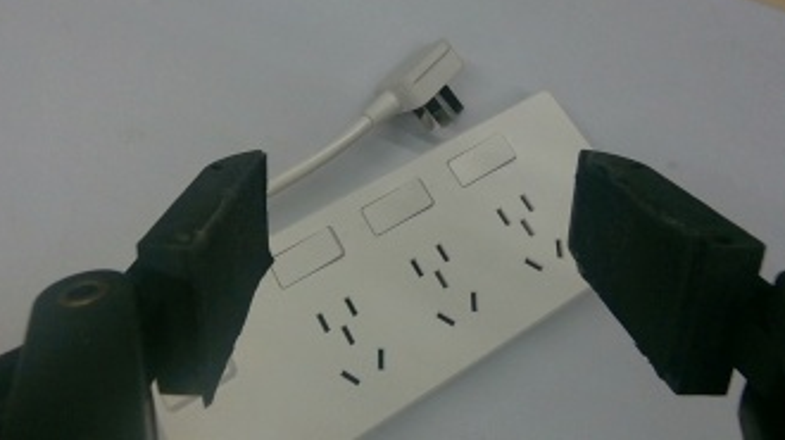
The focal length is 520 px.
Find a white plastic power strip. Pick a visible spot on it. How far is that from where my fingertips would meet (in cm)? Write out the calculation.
Where the fingertips would meet: at (413, 193), depth ≈ 11.2 cm
White plastic power strip: at (417, 274), depth ≈ 21.2 cm
Forward = object depth - fingertip depth = 21.2 - 11.2 = 10.0 cm
Right of the fingertips ≈ 1.0 cm
Down from the fingertips ≈ 4.1 cm
Total distance = √(forward² + right² + down²) = √(10.0² + 1.0² + 4.1²) = 10.9 cm
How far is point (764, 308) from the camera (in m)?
0.07
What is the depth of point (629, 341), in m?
0.23
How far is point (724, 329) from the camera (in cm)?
7.0
